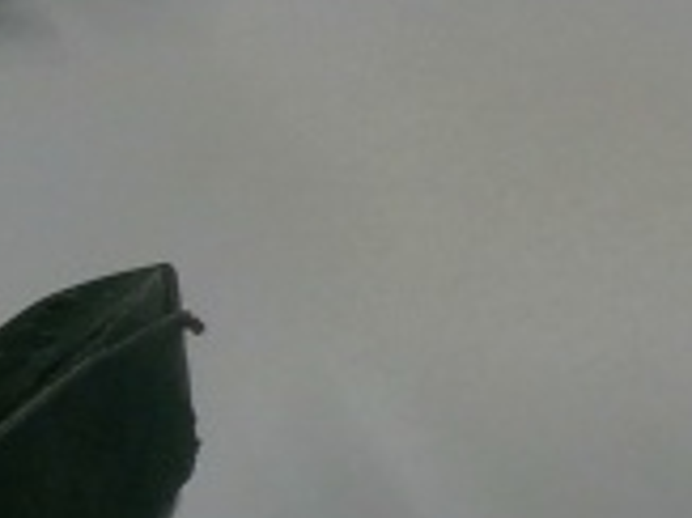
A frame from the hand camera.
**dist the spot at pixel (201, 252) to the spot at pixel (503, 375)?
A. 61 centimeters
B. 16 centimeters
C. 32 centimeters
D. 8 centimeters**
D.

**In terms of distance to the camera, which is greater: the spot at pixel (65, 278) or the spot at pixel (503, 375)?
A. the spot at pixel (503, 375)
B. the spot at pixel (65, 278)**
B.

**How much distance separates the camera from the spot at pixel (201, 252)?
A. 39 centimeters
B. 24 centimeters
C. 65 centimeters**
B.

